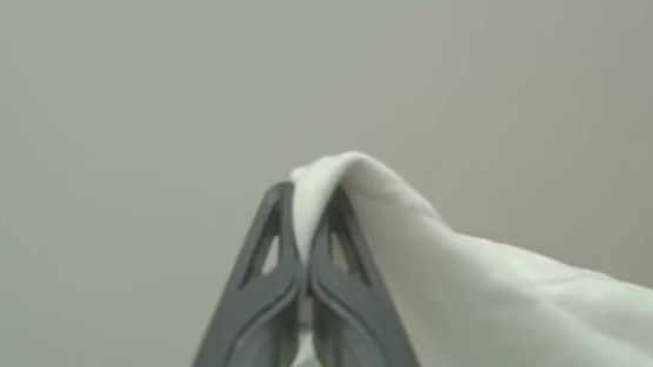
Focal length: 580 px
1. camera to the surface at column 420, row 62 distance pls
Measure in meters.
0.451
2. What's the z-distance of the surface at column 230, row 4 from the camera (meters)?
0.422
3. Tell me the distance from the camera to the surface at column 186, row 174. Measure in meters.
0.440
